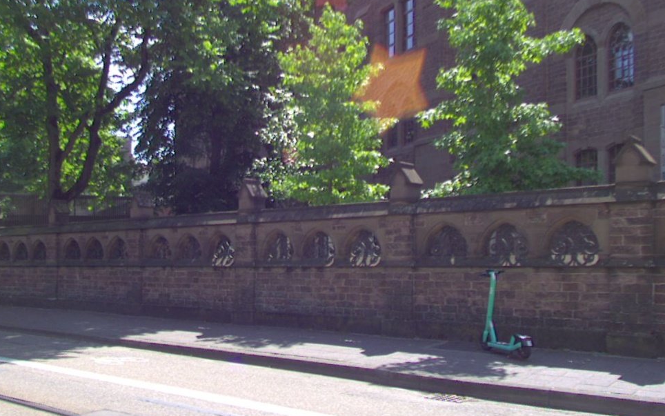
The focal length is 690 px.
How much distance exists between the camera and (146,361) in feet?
33.8

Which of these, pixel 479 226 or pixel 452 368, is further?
pixel 479 226

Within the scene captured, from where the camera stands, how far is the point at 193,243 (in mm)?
14821

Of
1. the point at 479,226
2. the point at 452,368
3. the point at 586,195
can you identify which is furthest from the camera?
the point at 479,226

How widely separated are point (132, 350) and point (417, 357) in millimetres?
5016

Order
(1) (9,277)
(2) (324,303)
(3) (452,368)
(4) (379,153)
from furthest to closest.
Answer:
1. (1) (9,277)
2. (4) (379,153)
3. (2) (324,303)
4. (3) (452,368)

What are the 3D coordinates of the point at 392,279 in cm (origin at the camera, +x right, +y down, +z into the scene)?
(98, 116, 1166)

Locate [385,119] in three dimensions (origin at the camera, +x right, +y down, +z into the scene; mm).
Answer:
(1117, -1872, 15401)

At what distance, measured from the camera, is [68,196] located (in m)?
21.0

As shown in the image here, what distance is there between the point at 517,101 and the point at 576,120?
10137 mm

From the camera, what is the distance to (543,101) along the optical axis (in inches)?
478

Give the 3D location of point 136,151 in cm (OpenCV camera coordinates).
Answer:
(-720, -203, 2476)

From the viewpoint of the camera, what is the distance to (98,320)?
15355 mm

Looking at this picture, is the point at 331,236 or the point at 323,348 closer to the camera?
the point at 323,348

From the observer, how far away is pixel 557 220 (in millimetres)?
10353

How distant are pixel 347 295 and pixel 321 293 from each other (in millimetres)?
600

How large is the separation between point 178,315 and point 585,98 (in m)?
14.8

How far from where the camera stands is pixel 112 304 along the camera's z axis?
1606cm

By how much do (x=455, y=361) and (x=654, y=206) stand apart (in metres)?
3.26

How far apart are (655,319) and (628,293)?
0.46 meters

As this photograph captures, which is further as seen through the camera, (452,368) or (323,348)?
(323,348)

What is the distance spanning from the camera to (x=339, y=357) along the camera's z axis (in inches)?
386

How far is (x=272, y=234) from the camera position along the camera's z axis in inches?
529
